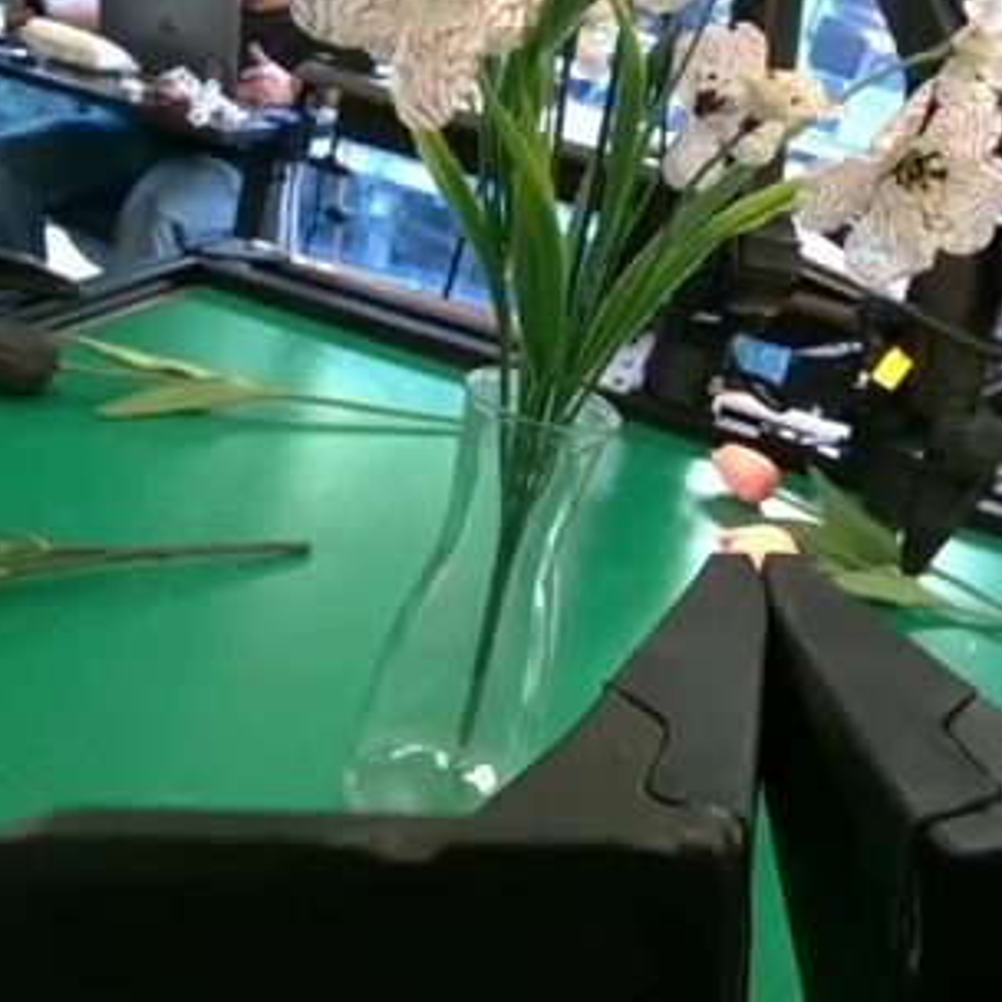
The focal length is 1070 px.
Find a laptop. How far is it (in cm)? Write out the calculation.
Pixel: (166, 11)
Edges: (100, 11), (237, 30)
Span in pixels = √((237 − 100)² + (30 − 11)²) = 138 px
Real span ≈ 28.3 cm
Distance = focal length × real span / span in pixels = 1070 × 28.3 / 138 = 219.4 cm
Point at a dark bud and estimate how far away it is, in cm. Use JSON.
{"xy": [14, 347], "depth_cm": 54.4}
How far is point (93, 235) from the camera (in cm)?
242.3
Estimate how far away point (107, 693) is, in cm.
36.8
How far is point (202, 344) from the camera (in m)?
0.683
